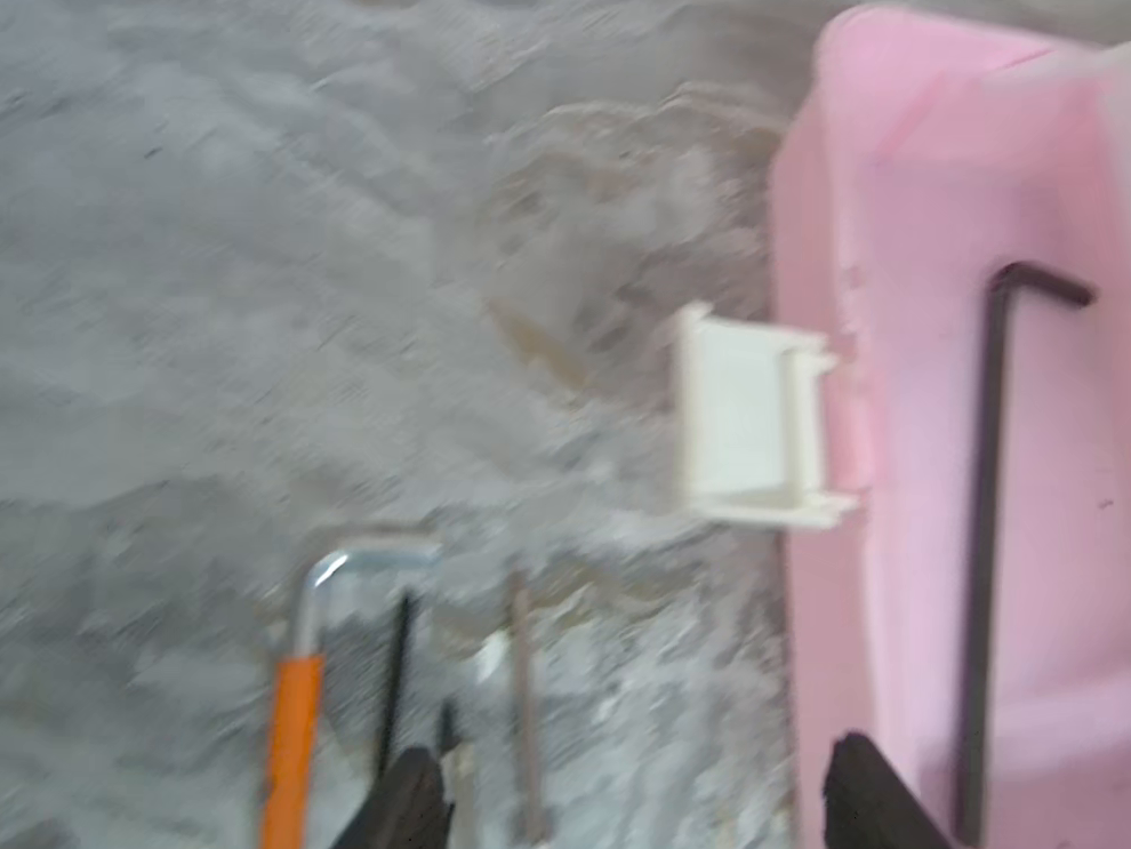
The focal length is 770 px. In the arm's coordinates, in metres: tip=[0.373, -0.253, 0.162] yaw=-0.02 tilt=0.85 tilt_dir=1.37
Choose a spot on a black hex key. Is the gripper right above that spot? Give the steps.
Black hex key: pixel (983, 543)
Spot straight below the gripper: (524, 717)
Offset right in the image ≈ 0.161 m
Offset up in the image ≈ 0.050 m
Image right, in the arm's axes = (cos(yaw), sin(yaw)) = (cos(-0.02), sin(-0.02)) = (1.000, -0.020)
Image up, in the arm's axes = (-sin(yaw), cos(yaw)) = (0.020, 1.000)
Move = offset right × image right + offset up × image up = 0.161 × (1.000, -0.020) + 0.050 × (0.020, 1.000) = (0.162, 0.047) m
Goal = tip + move = (0.373, -0.253) + (0.162, 0.047) = (0.535, -0.206) m
Distance to move = √(0.162² + 0.047²) = 0.169 m
Lined up (within 0.02 m)? 0.169 ≥ 0.02, so no
